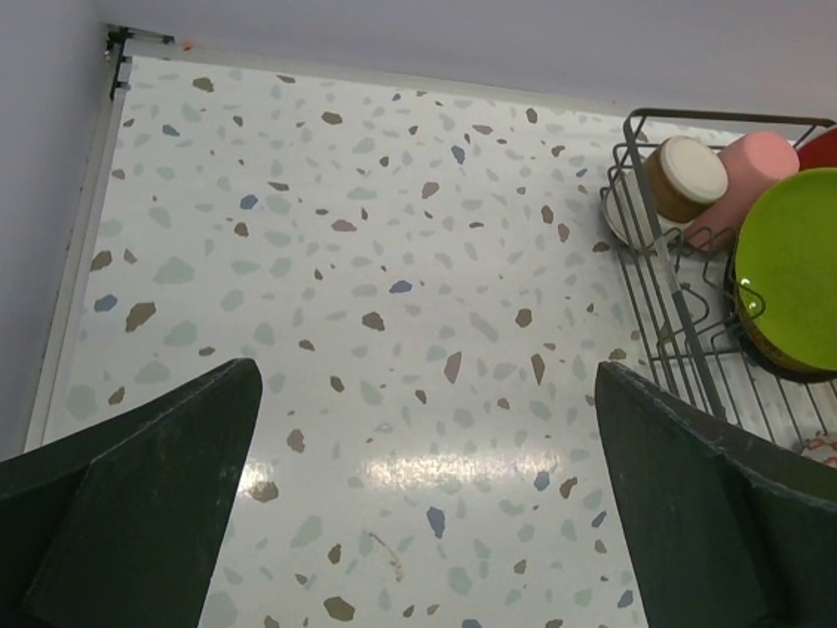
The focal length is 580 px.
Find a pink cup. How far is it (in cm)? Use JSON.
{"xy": [760, 159], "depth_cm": 48.3}
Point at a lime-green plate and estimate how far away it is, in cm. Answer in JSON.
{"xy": [822, 238], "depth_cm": 44.1}
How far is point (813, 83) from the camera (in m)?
0.668
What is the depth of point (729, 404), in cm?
52.4
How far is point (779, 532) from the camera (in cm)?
6.6
